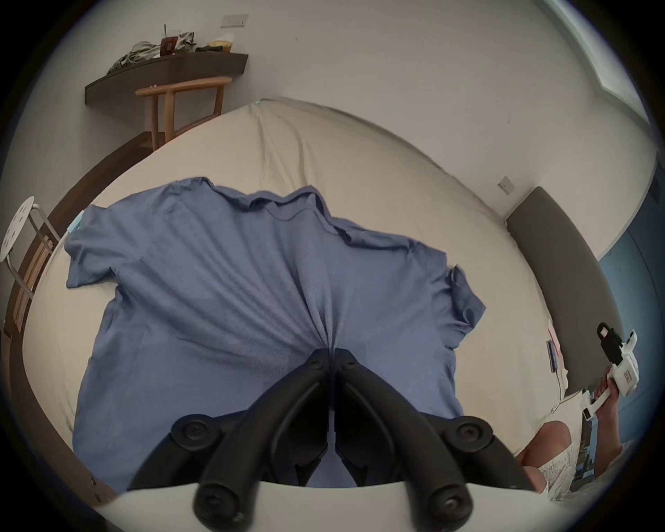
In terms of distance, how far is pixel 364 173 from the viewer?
0.497 m

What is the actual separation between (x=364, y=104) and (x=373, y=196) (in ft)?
2.928

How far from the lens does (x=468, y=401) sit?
22.0 centimetres

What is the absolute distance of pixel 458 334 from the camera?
27.5 centimetres

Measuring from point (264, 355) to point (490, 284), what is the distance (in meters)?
0.606

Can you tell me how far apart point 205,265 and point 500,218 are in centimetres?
189.5

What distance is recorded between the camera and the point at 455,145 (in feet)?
3.163

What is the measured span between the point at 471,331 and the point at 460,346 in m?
0.062

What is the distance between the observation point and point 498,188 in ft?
3.614

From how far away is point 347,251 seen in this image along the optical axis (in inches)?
10.93

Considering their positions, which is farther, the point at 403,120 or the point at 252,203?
the point at 403,120

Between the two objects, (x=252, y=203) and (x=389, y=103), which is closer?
(x=252, y=203)

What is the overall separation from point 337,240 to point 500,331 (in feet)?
1.521

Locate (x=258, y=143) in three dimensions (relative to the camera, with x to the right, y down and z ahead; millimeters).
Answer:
(-180, -299, 397)

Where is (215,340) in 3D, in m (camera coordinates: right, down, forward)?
(-0.107, 0.068, 0.151)

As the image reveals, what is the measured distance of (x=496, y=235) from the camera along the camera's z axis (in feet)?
2.641

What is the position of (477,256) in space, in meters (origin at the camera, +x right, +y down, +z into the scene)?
(0.453, -0.031, 0.512)

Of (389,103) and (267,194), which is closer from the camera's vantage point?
(267,194)

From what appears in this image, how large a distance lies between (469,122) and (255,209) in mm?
1382

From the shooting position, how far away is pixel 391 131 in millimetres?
984

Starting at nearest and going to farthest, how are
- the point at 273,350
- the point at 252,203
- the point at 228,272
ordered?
the point at 273,350
the point at 228,272
the point at 252,203

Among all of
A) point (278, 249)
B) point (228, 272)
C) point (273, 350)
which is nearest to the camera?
point (273, 350)

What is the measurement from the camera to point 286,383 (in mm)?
73
